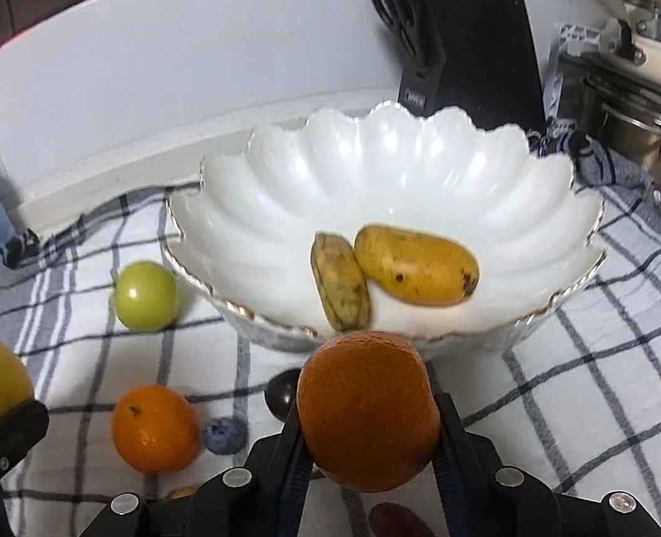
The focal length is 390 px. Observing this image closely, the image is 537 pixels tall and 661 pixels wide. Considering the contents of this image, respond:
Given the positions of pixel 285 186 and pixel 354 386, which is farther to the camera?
pixel 285 186

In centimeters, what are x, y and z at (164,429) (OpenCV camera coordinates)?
(-8.1, 7.4, 16.2)

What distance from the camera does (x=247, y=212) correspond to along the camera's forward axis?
30.6cm

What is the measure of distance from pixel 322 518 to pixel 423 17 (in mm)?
374

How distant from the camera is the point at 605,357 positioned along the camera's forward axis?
19.4cm

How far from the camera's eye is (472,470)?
7.0 cm

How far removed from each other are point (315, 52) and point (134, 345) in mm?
355

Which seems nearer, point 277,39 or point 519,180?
point 519,180

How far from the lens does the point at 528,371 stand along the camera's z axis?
7.77 inches

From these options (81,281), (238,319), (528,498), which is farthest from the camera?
(81,281)

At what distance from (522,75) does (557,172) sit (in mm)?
152

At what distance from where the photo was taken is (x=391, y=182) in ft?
1.121

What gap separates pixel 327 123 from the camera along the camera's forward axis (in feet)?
1.143

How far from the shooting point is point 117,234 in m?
0.360

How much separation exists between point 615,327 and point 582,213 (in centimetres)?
8.3

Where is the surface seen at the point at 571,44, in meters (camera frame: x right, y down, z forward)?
(0.291, -0.295, 0.359)

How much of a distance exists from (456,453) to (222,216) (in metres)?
0.248

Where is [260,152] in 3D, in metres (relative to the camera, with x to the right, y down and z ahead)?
(-0.062, -0.102, 0.327)

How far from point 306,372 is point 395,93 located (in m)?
0.429

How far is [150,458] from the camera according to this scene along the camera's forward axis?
6.16 inches

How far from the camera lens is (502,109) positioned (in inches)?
13.76

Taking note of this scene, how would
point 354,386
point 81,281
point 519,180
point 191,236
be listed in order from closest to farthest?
point 354,386 < point 191,236 < point 519,180 < point 81,281

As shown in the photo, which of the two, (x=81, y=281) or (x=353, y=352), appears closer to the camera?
(x=353, y=352)
